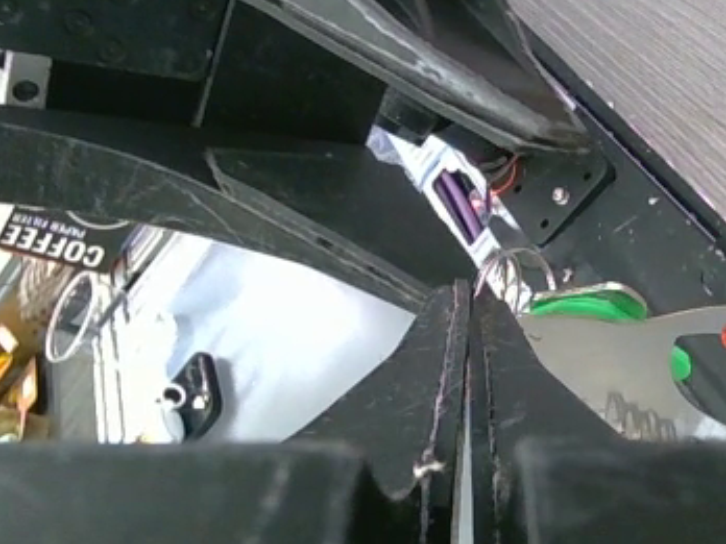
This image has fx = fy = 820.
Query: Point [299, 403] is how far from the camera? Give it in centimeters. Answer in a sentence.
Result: In camera coordinates, point [299, 403] has a depth of 64.9 centimeters.
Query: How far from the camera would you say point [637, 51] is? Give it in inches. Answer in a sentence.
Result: From the lens, point [637, 51] is about 19.6 inches away.
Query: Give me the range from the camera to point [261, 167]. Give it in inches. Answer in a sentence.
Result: The depth of point [261, 167] is 7.8 inches.
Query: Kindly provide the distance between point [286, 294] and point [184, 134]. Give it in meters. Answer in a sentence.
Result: The direct distance between point [286, 294] and point [184, 134] works out to 0.517 meters.
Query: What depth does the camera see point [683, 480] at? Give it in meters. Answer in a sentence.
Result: From the lens, point [683, 480] is about 0.033 meters away.
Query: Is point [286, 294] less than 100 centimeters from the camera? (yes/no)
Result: Yes.
